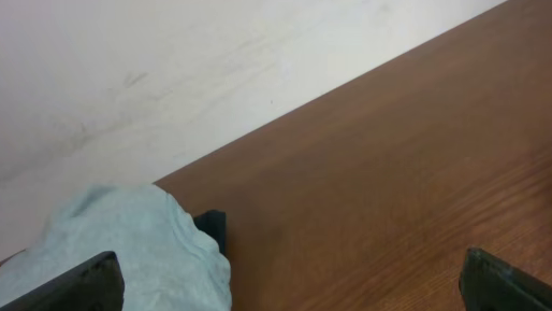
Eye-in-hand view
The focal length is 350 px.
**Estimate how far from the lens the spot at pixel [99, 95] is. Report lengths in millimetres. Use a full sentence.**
Looking through the camera, the spot at pixel [99, 95] is about 553mm away.

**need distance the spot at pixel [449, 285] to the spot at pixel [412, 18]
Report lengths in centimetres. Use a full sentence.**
In the real scene, the spot at pixel [449, 285] and the spot at pixel [412, 18] are separated by 54.2cm, point to point.

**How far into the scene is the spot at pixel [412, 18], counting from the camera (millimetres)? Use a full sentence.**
The spot at pixel [412, 18] appears at a camera distance of 642mm.

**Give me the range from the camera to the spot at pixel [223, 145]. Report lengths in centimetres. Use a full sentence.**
The estimated depth of the spot at pixel [223, 145] from the camera is 64.0cm.

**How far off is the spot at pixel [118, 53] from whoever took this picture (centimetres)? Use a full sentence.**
The spot at pixel [118, 53] lies at roughly 53.7cm from the camera.

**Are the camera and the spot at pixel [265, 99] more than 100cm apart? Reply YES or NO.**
NO

